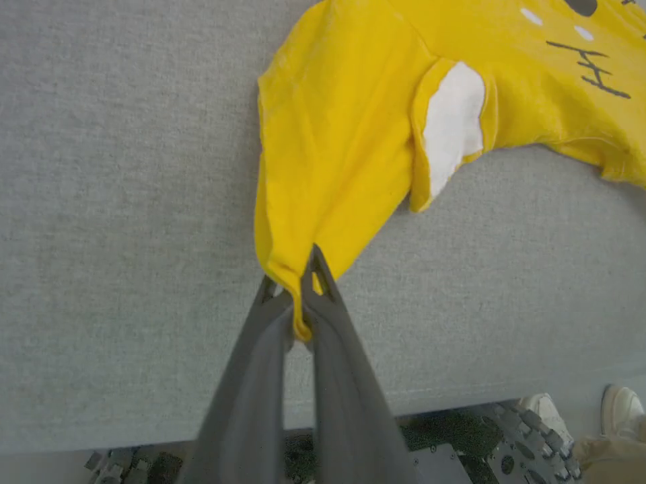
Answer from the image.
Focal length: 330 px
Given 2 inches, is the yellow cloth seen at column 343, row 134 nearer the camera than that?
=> no
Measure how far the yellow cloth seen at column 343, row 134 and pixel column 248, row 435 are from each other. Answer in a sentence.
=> In the real scene, the yellow cloth seen at column 343, row 134 and pixel column 248, row 435 are separated by 4.2 inches, point to point.
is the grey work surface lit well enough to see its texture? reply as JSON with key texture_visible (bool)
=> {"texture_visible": true}
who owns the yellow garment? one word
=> Unknown
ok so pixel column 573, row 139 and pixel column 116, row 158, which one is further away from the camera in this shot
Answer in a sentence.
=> In this photo, of pixel column 573, row 139 and pixel column 116, row 158, the more distant one is pixel column 573, row 139.
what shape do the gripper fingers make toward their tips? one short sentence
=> They taper to narrow points.
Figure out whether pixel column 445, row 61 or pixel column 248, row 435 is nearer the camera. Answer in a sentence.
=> Pixel column 248, row 435 and pixel column 445, row 61 differ in depth, and the closer of them is pixel column 248, row 435.
